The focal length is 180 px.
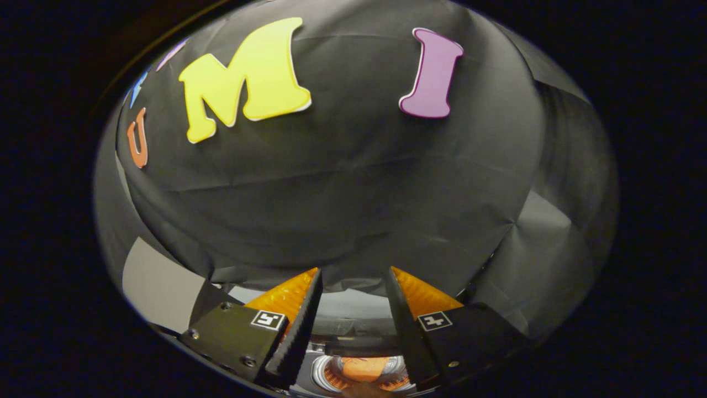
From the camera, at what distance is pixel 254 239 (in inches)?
20.88

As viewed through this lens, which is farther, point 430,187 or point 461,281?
point 461,281

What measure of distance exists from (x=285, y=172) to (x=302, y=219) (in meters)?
0.17

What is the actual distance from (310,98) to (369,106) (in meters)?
0.12

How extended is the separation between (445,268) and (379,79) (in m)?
0.71

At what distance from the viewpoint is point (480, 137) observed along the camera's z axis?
0.34 metres

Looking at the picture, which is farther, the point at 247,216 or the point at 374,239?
the point at 374,239

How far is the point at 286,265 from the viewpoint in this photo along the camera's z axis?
1.970 ft

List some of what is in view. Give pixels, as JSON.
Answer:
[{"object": "washing machine", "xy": [353, 309]}, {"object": "grey panel", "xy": [161, 288]}]

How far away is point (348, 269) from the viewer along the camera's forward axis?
0.62 metres

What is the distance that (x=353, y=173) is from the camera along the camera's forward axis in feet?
1.41

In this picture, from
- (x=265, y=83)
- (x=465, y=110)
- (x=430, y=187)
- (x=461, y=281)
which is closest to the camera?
(x=265, y=83)

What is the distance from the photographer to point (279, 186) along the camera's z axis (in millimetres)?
428

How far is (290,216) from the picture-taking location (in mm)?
492

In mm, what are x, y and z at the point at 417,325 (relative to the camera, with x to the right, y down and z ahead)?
(29, 71, 63)

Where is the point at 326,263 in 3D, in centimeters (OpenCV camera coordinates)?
(-11.7, 26.2, 61.1)

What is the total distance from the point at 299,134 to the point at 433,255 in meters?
0.62

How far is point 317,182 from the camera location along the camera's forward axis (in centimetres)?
43.5
